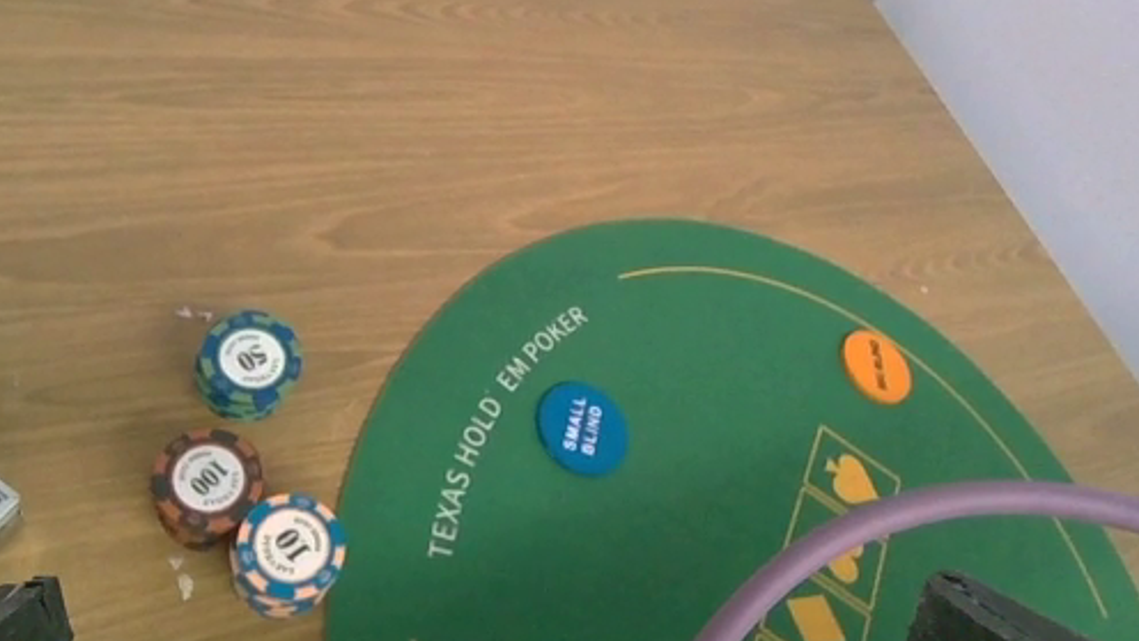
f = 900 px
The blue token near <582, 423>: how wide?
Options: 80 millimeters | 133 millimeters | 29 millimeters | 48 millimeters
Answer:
48 millimeters
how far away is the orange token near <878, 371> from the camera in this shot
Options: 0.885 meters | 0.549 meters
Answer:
0.549 meters
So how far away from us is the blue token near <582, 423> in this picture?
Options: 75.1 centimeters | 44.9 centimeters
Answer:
44.9 centimeters
